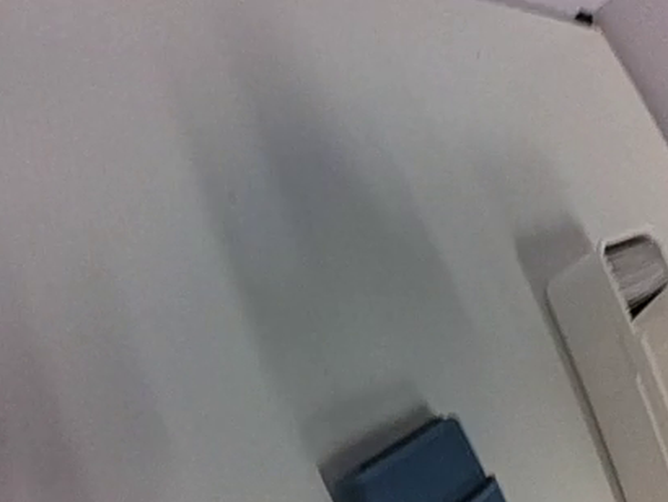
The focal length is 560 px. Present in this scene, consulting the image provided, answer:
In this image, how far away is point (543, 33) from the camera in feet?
1.83

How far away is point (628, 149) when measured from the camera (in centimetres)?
54.6

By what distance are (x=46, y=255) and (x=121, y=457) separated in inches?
3.72

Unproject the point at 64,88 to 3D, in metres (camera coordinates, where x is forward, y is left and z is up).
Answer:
(0.265, 0.143, 0.087)

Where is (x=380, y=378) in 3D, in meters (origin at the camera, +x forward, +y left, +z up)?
(0.281, -0.024, -0.066)

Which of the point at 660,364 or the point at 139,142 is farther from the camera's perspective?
the point at 660,364

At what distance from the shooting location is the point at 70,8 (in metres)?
0.29

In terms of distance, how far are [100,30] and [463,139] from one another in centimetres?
26.1

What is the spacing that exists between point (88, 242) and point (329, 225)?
0.13m

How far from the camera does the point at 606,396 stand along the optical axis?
0.34m

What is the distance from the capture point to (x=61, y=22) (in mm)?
280

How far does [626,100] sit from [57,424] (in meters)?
0.67

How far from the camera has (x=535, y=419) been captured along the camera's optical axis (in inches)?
12.59

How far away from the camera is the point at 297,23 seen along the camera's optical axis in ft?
1.21

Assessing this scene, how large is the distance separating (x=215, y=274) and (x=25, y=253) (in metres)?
0.09

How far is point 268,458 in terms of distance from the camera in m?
0.24

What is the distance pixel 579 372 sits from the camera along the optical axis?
35.4cm

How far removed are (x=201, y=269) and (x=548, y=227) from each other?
0.892 ft

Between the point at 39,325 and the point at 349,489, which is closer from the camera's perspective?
the point at 39,325

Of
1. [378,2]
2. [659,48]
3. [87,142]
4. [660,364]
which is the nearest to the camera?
[87,142]

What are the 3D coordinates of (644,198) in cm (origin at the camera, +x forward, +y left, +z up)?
(51.8, -32.2, 6.1)

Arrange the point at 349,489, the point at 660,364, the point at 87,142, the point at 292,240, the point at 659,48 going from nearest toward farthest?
the point at 349,489, the point at 87,142, the point at 292,240, the point at 660,364, the point at 659,48

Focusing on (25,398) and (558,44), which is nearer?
(25,398)
